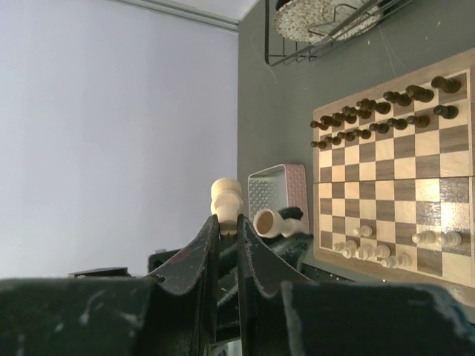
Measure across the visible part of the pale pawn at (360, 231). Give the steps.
Real size ≈ 3.0 cm
Endpoints: (352, 231), (372, 231)
Size in the image = 372 − 352 = 20 px
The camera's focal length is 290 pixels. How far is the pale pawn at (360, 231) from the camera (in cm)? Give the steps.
Depth = focal length × real size / size in the image = 290 × 3.0 / 20 = 43.5 cm
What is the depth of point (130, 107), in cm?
85.5
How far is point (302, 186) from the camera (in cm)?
61.2
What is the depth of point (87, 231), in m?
0.796
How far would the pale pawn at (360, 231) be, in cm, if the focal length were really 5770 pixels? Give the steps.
Depth = focal length × real size / size in the image = 5770 × 3.0 / 20 = 865.5 cm
